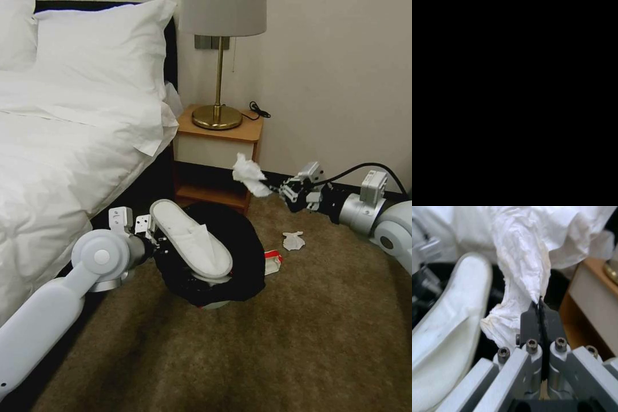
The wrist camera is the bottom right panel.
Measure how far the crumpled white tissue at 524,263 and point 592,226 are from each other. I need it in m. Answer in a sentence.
Measured in 3D, the distance from the crumpled white tissue at 524,263 to point 592,226 is 0.77 m.
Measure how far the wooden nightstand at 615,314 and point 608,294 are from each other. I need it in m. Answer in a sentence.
Measured in 3D, the distance from the wooden nightstand at 615,314 to point 608,294 is 0.07 m.
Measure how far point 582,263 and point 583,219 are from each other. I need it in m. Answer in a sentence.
Measured in 3D, the distance from point 582,263 to point 583,219 is 0.16 m.
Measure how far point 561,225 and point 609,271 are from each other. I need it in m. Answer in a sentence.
Measured in 3D, the distance from point 561,225 to point 609,271 is 0.27 m.
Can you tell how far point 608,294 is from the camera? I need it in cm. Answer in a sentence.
The distance between the lens and point 608,294 is 55 cm.
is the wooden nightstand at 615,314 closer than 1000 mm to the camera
Yes.
